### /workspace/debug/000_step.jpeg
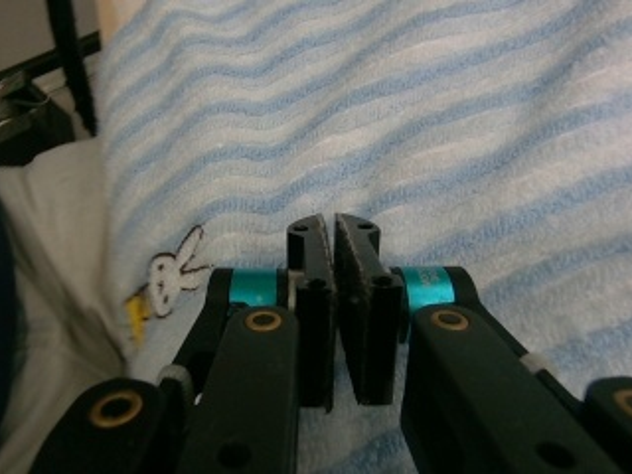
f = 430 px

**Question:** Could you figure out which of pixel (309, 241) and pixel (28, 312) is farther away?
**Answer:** pixel (28, 312)

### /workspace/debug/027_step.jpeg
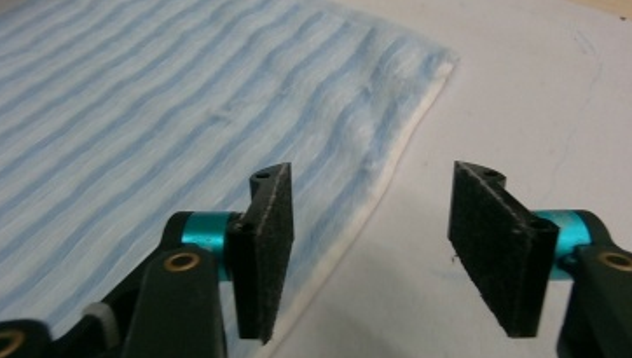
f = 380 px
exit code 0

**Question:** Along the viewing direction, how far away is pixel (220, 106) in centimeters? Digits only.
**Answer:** 18.2

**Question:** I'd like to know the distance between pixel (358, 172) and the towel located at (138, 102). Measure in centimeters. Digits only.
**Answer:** 11.3

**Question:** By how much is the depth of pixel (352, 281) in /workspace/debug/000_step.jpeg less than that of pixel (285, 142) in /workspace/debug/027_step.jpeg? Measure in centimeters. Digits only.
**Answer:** 8.1

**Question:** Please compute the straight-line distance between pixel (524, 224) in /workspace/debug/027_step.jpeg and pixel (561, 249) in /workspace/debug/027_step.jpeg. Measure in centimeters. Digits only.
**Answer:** 1.0

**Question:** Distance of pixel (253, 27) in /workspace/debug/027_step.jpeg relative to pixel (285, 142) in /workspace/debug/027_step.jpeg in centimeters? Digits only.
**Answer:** 8.7

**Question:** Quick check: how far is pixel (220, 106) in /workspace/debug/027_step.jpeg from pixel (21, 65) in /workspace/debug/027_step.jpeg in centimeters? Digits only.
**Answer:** 11.8

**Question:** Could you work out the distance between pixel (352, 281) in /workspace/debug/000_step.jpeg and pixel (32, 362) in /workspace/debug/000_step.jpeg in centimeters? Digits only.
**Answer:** 25.0

